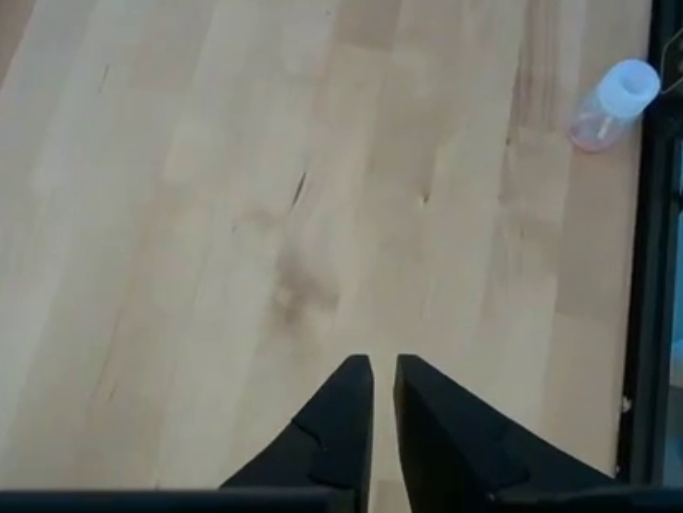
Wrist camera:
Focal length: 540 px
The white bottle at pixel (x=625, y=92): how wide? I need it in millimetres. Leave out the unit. 33
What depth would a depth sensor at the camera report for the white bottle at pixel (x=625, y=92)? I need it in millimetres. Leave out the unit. 331
